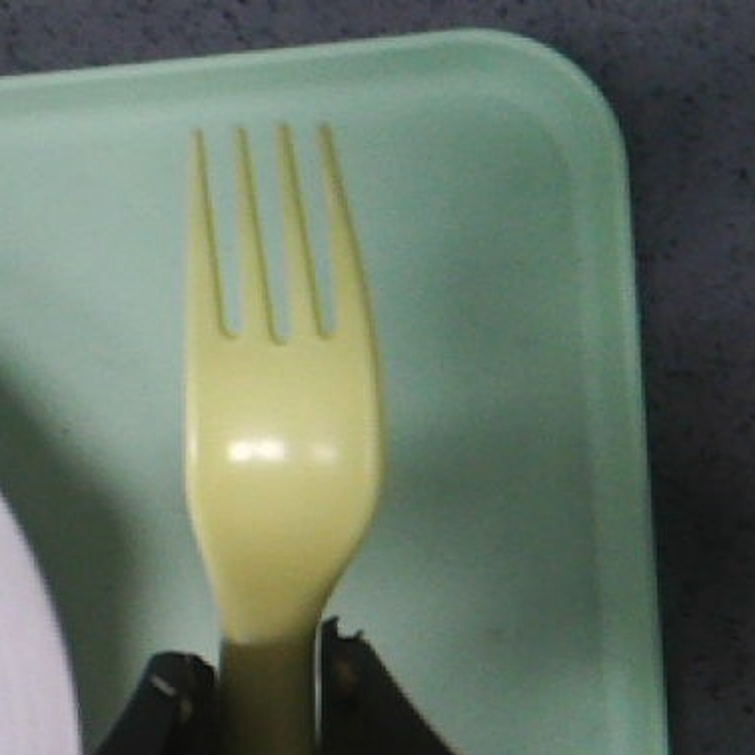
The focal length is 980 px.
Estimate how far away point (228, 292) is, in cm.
13.3
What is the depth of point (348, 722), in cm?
9.4
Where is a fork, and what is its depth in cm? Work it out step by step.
Position in the image: (284, 430)
Opposite edges: (198, 542), (358, 542)
Apparent size = 358 - 198 = 160 px
True size ≈ 1.9 cm
Distance from the camera = focal length × true size / apparent size = 980 × 1.9 / 160 = 11.6 cm
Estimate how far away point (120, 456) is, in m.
0.23
